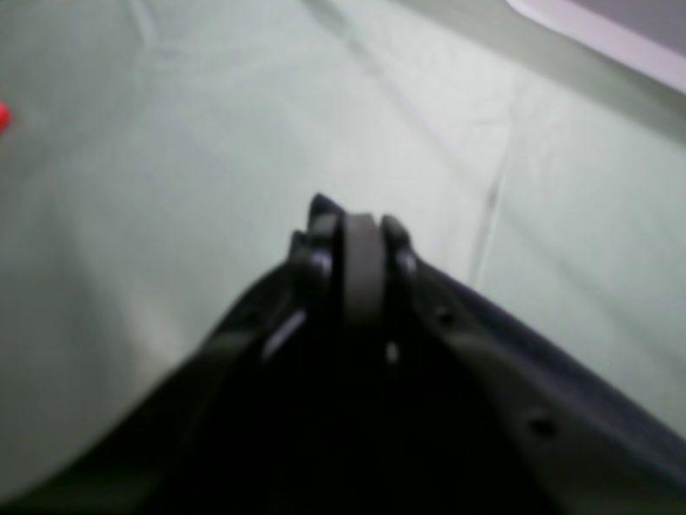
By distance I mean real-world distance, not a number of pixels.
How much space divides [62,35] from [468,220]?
0.927ft

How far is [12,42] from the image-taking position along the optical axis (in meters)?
0.290

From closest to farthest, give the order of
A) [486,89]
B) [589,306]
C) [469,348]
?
[469,348]
[589,306]
[486,89]

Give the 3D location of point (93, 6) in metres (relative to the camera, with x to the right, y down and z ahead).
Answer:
(-0.167, -0.168, 0.319)

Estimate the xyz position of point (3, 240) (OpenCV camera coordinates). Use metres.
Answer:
(-0.166, -0.008, 0.230)

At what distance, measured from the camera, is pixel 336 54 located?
345 millimetres

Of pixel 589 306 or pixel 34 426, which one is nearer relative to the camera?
pixel 34 426

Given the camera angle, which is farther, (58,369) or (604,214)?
(604,214)

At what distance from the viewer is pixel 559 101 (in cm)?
37.9

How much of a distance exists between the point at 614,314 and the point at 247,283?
224mm

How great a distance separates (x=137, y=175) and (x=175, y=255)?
5.5 cm

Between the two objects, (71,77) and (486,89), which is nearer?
(71,77)

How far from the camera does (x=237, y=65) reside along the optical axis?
1.051ft

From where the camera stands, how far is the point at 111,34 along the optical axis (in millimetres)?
311

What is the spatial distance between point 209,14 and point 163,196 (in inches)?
6.30

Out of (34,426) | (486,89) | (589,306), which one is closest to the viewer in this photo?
(34,426)

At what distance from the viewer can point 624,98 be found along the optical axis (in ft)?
1.318

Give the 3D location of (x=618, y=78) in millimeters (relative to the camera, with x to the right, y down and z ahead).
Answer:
(243, -157, 414)

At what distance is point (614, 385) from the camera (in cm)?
26.1

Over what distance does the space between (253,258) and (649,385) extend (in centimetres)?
23.9

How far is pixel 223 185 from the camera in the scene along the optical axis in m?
0.271

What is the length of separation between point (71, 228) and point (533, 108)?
33.0 centimetres

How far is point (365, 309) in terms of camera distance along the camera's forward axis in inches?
4.05
